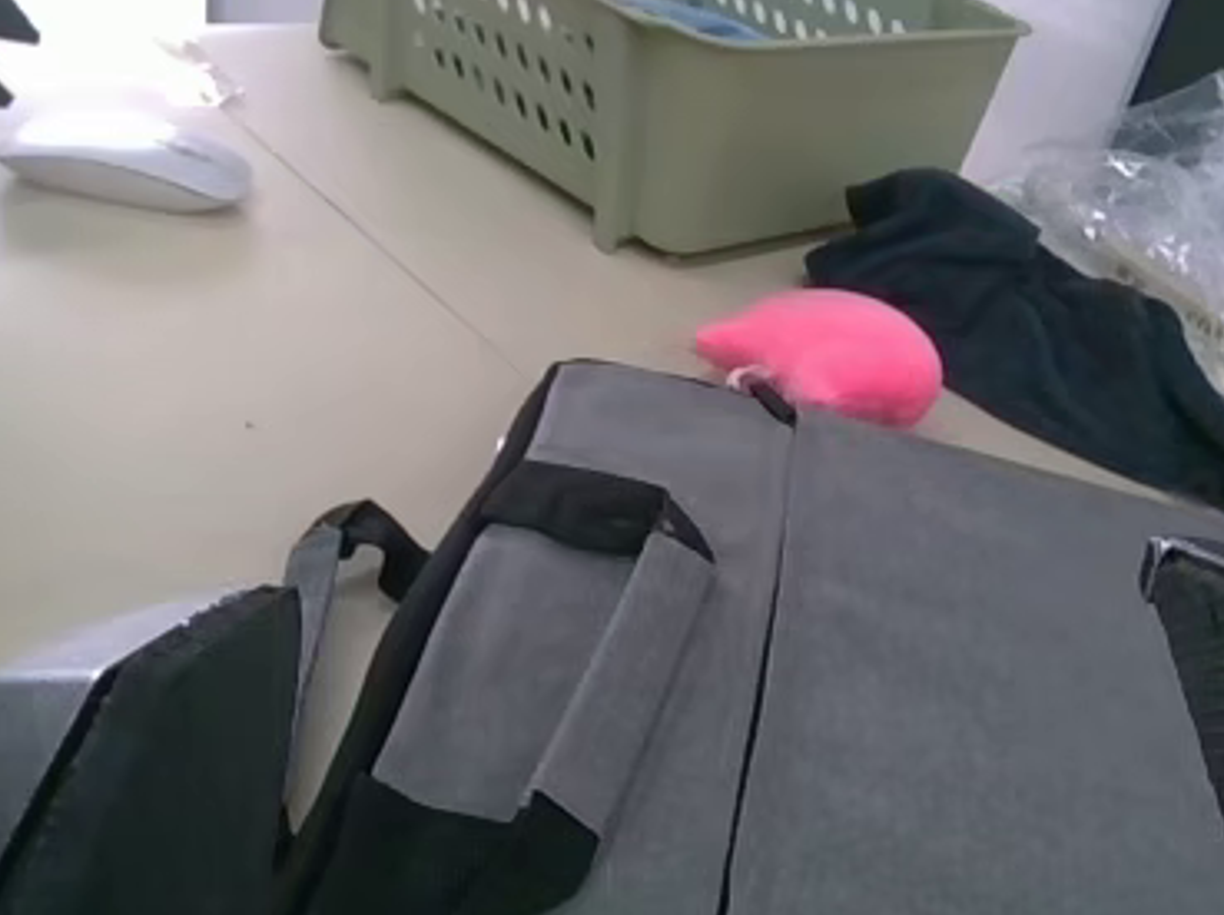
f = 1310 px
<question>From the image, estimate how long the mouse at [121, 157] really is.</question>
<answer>About 102 mm.</answer>
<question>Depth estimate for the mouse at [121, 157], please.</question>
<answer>About 569 mm.</answer>
